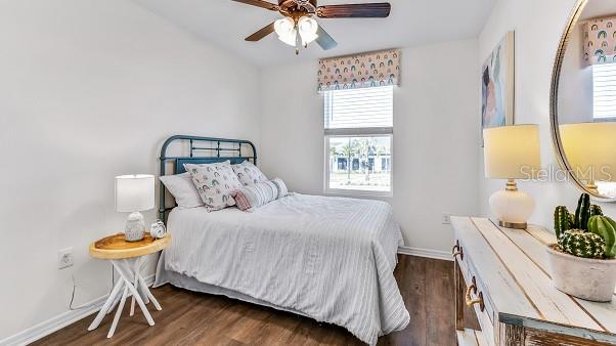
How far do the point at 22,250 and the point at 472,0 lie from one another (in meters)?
3.91

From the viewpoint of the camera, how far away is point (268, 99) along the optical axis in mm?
4176

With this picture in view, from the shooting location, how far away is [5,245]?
1.68 meters

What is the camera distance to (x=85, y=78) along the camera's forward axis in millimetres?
2068

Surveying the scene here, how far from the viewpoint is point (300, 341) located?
69.8 inches

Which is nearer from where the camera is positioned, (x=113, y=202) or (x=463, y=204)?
(x=113, y=202)

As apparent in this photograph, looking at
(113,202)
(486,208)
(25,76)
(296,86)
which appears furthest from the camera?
(296,86)

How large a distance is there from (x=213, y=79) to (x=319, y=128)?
4.99ft

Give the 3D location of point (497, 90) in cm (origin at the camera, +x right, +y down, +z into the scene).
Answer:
(160, -70, 227)

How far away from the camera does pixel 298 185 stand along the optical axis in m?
3.99

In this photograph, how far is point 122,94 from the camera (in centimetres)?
231

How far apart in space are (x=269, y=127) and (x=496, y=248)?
3523 millimetres

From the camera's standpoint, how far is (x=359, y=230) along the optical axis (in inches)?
73.4

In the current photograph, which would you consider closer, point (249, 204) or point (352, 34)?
point (249, 204)

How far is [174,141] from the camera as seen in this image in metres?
2.81

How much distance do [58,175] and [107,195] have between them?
14.6 inches

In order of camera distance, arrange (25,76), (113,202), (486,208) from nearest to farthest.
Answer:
1. (25,76)
2. (113,202)
3. (486,208)

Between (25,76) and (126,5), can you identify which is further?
(126,5)

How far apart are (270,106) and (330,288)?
3049mm

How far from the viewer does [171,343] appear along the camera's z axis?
176cm

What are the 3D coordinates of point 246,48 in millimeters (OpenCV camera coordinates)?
(-795, -1597, 3453)

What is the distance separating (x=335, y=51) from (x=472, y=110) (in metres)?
1.80

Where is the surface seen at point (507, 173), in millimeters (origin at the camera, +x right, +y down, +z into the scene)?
(999, 3, 1350)
